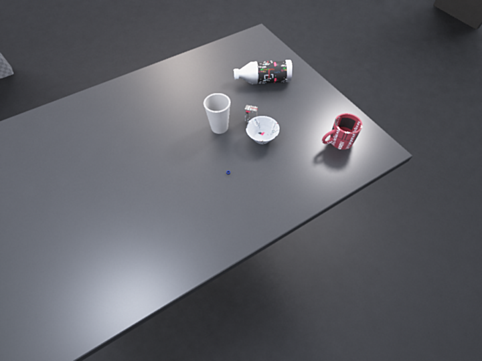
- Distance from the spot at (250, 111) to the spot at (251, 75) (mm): 159 mm
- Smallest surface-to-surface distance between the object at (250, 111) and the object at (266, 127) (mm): 9 mm
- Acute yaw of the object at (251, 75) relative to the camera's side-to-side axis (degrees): 4 deg
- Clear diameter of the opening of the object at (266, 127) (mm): 87 mm
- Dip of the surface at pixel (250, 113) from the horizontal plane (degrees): 89 deg
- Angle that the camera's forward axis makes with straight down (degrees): 32 deg
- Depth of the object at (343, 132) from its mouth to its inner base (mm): 68 mm
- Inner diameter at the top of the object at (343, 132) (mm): 66 mm
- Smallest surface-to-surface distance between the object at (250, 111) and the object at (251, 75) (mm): 134 mm
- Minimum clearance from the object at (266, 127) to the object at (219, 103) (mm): 57 mm
